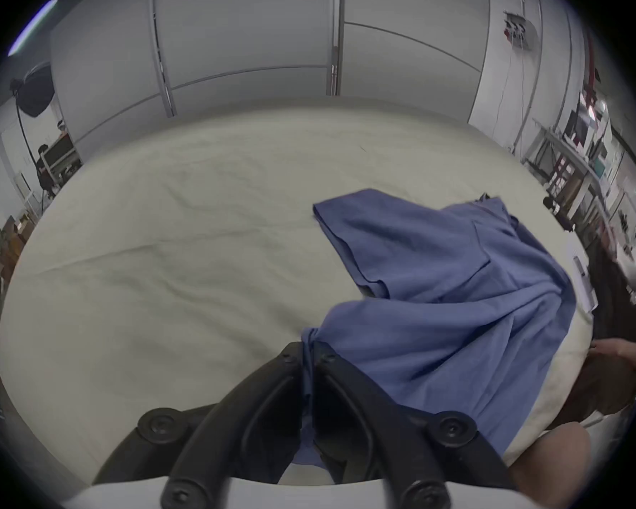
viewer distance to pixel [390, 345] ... 12.5cm
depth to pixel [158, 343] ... 13.6cm
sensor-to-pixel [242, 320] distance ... 15.9cm
